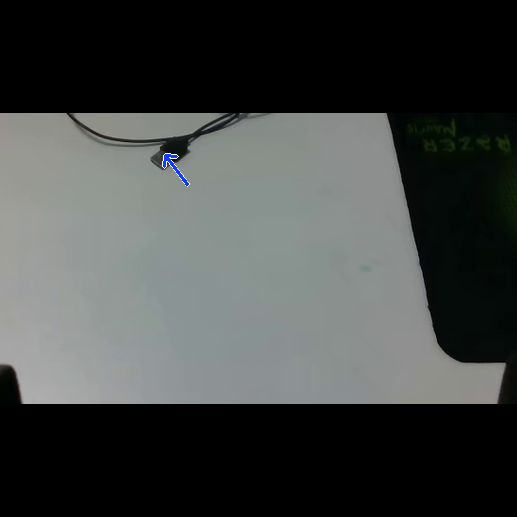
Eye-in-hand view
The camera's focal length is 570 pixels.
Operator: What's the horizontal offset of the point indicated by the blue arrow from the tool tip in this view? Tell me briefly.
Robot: It comes to 5.9 cm left.
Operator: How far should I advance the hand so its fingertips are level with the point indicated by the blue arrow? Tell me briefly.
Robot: Still 35.0 cm.
